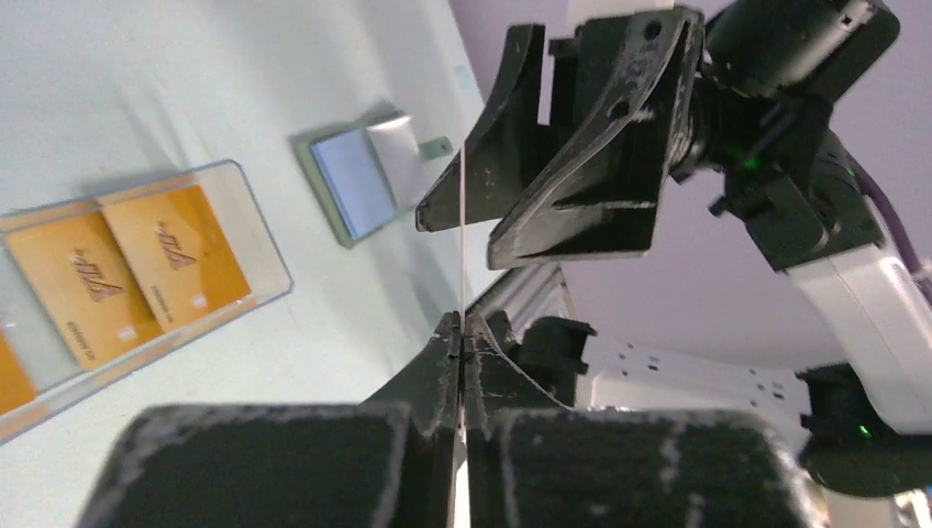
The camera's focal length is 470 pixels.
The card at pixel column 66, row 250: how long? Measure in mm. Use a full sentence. The estimated length of the card at pixel column 66, row 250 is 87 millimeters.
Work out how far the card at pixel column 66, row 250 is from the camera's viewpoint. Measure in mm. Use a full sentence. The card at pixel column 66, row 250 has a depth from the camera of 275 millimeters.
